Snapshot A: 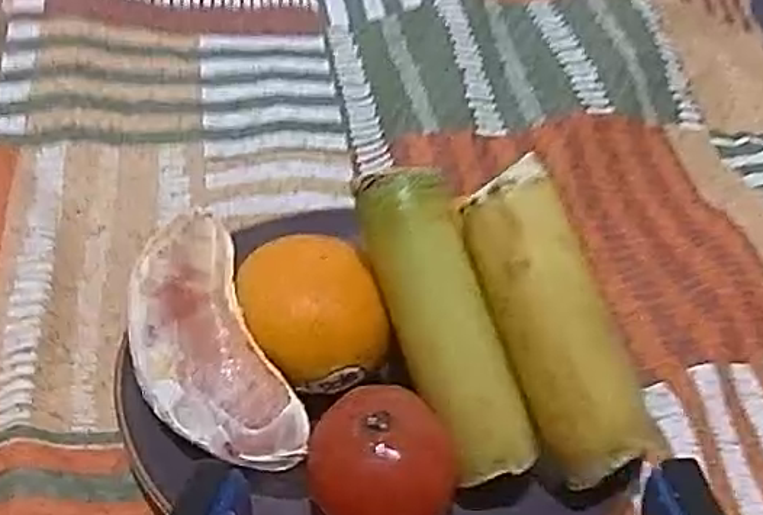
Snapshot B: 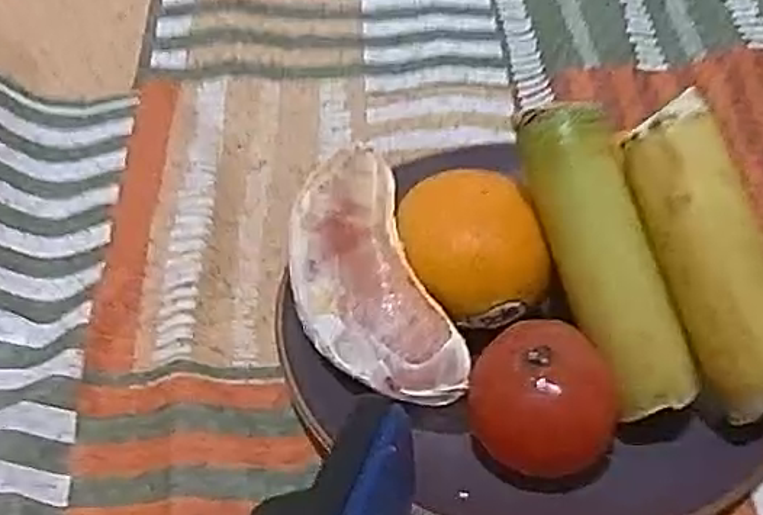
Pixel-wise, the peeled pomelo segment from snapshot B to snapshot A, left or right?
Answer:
Left
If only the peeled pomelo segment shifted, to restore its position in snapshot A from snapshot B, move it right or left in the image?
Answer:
Left
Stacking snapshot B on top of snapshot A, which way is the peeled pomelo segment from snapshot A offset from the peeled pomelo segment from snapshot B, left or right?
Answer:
Left
